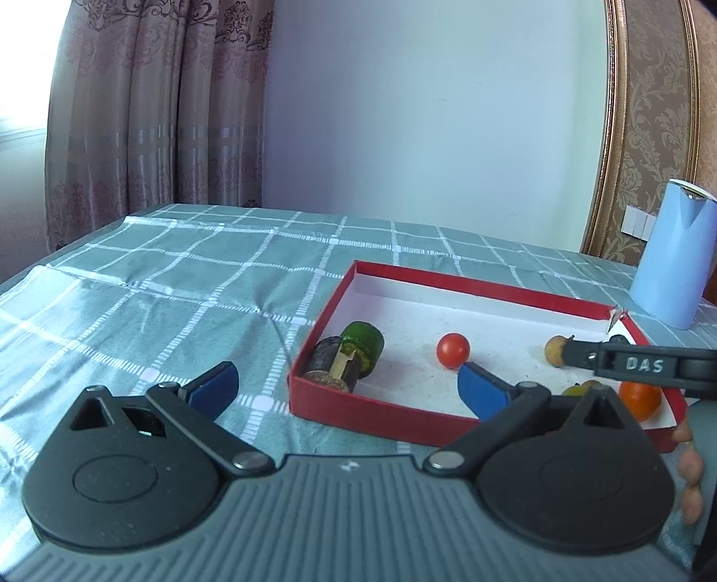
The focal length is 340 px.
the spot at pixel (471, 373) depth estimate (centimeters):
12.2
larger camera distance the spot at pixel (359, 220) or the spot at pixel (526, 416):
spot at pixel (359, 220)
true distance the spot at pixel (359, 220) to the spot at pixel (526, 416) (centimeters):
56.2
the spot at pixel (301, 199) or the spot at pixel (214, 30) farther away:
spot at pixel (301, 199)
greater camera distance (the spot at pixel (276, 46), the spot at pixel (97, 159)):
spot at pixel (276, 46)
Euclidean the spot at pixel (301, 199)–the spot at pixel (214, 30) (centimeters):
72.1
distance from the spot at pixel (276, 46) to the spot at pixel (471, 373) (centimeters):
136.3
